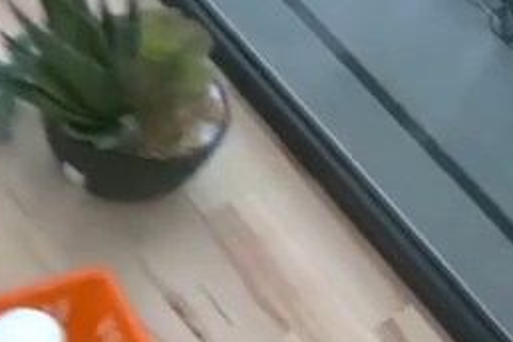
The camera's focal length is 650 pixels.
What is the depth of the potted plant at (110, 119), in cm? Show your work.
Physical size ≈ 11.0 cm
Edges: (1, 56), (197, 170)
Size in pixels = √((197 - 1)² + (170 - 56)²) = 227 px
Distance from the camera = focal length · physical size / size in pixels = 650 · 11.0 / 227 = 31.5 cm
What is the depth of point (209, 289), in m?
0.36
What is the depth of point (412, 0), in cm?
260.6
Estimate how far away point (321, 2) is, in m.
2.34
